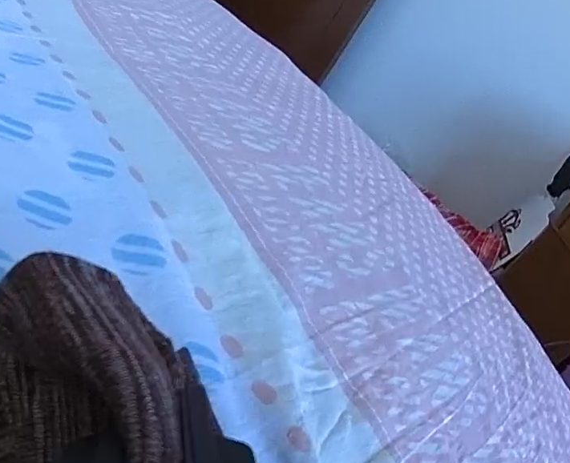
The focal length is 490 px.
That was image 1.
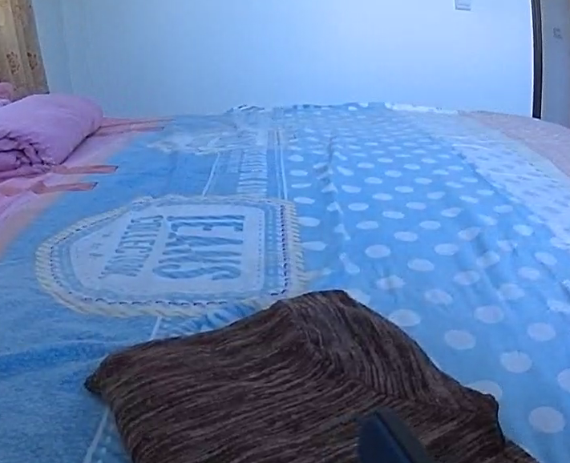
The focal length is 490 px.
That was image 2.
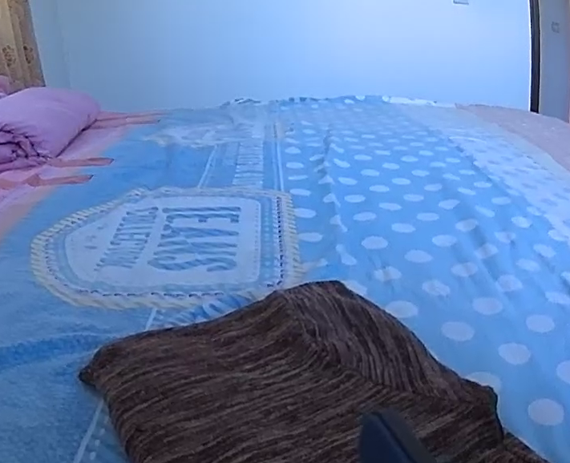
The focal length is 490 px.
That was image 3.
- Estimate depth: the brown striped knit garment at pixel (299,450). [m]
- 0.25 meters
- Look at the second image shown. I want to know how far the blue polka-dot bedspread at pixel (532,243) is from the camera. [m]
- 0.59 meters
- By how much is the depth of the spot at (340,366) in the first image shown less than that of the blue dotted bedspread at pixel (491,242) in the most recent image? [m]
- 0.27 meters
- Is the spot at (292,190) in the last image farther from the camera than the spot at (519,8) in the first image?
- Nope
